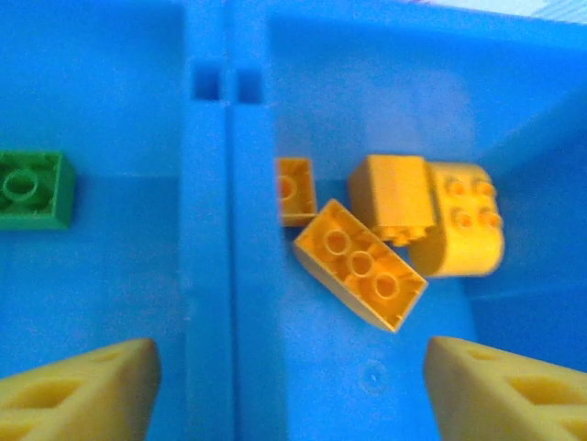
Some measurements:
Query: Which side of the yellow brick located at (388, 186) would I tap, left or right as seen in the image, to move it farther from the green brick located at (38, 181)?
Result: left
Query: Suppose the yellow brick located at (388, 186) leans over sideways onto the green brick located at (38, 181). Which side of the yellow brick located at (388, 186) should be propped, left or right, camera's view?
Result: left
